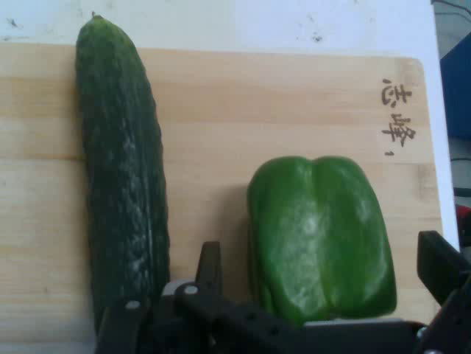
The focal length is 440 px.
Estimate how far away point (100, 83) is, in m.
0.217
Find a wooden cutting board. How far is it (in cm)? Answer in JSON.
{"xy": [234, 110], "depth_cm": 26.4}
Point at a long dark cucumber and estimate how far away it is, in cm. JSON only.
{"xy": [128, 231], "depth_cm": 20.3}
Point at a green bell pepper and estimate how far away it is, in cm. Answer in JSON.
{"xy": [321, 259], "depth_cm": 19.3}
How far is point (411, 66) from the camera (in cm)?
28.4
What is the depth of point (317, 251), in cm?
19.5
